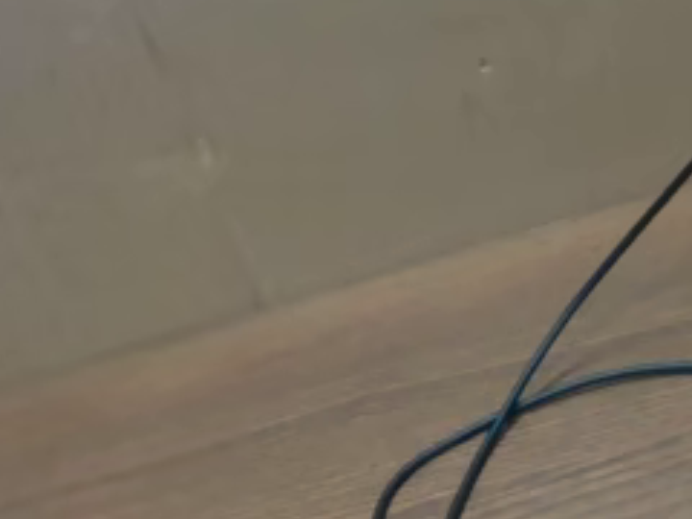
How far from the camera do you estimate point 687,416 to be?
0.39 m

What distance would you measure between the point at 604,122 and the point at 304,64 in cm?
19.5

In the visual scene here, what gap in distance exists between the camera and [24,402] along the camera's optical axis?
0.67 meters

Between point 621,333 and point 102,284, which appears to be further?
point 102,284

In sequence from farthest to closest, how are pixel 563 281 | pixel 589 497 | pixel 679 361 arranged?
1. pixel 563 281
2. pixel 679 361
3. pixel 589 497

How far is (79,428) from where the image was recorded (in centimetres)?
60.0

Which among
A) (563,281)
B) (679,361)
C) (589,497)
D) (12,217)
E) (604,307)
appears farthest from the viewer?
(12,217)

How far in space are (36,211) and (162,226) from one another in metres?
0.09

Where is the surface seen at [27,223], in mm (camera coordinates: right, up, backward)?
(-215, 24, -660)

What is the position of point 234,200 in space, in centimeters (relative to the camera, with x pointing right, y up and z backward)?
(-7.2, 3.9, -64.0)

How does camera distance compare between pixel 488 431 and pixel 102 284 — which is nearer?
pixel 488 431

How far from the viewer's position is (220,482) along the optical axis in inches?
19.03

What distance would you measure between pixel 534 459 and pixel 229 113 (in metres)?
0.32

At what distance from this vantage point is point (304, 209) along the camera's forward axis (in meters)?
0.64

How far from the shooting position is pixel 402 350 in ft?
1.77

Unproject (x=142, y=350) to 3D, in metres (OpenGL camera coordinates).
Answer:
(-0.142, -0.065, -0.680)

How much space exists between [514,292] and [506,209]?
0.291 feet

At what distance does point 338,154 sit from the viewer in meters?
0.62

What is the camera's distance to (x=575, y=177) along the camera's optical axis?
610mm

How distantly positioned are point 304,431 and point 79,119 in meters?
0.27

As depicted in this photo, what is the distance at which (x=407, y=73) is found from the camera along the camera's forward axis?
595mm

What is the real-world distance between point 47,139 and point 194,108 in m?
0.10

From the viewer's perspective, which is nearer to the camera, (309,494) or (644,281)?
(309,494)
